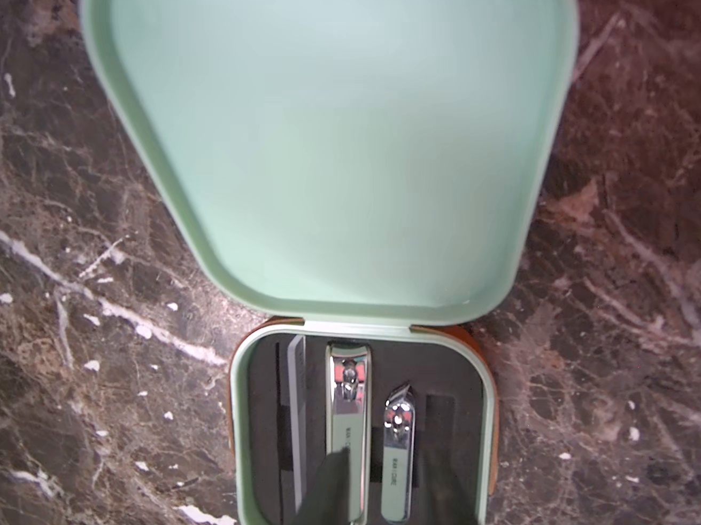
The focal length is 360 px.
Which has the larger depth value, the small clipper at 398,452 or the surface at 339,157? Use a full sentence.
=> Given the small clipper at 398,452 and the surface at 339,157, the farther one from the lens is the small clipper at 398,452.
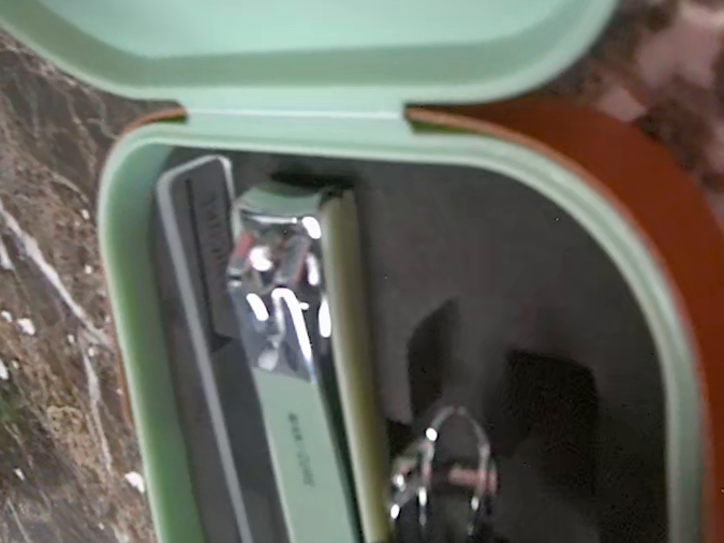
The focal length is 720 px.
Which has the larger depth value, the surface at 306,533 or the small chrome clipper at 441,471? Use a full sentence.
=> Given the surface at 306,533 and the small chrome clipper at 441,471, the farther one from the lens is the surface at 306,533.
